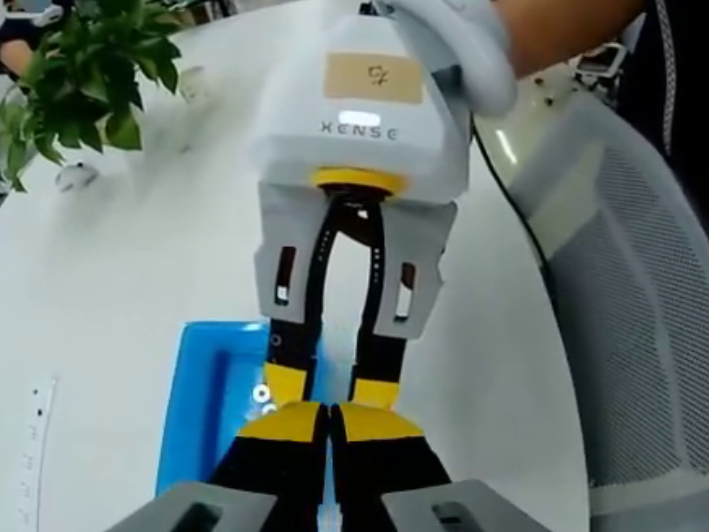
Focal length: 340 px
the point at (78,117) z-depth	338 mm.
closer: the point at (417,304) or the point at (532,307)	The point at (417,304).
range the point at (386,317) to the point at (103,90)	432 mm.
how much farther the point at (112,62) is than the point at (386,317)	178 mm.
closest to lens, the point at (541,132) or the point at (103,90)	The point at (103,90).
